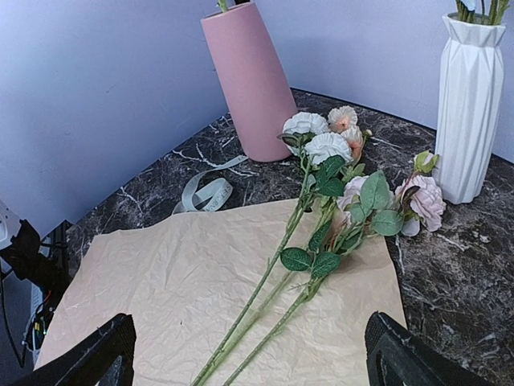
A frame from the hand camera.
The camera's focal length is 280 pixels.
1. Judging by the photo, is the paper wrap seen at (185, 273) left of the gripper fingertips or right of them?
A. right
B. left
B. left
2. Does the vase seen at (258, 94) lie to the right of the claw here?
A. No
B. Yes
B. Yes
3. On the screen, to get to the vase seen at (258, 94), which vertical direction does the paper wrap seen at (185, 273) need to take?
A. down
B. up
B. up
